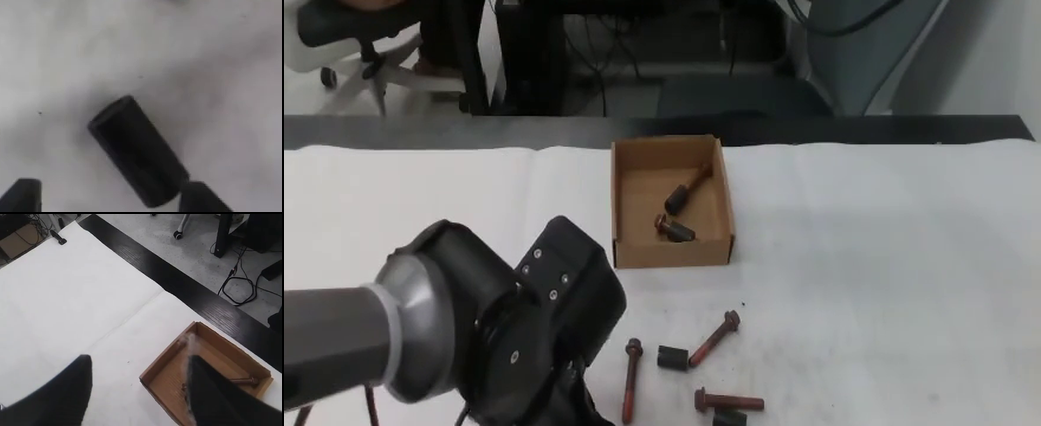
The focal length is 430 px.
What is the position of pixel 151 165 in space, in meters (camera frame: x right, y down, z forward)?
(0.003, 0.019, 0.140)

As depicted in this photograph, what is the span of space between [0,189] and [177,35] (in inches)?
3.15

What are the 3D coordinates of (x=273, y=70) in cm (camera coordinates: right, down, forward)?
(4.5, -1.2, 15.3)

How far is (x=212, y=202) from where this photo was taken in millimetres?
104

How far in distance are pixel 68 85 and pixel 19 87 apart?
1.6cm

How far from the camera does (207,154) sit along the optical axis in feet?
0.505

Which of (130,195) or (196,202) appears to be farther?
(130,195)

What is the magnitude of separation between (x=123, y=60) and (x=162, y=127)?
2.7 centimetres

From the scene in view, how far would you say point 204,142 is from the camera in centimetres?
15.3

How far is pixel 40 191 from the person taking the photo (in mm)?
143

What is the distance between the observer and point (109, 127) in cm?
13.5

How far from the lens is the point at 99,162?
14.9cm

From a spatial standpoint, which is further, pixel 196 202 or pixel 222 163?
pixel 222 163

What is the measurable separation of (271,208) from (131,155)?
0.057 metres

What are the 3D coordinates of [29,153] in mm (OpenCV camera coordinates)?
(-38, 16, 146)

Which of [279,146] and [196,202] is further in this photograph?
[279,146]

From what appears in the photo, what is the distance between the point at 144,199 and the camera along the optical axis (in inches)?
5.67

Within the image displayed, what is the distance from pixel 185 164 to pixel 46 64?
59 millimetres

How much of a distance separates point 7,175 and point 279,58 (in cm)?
10.1

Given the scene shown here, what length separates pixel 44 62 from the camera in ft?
0.466

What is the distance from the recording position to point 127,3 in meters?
0.143
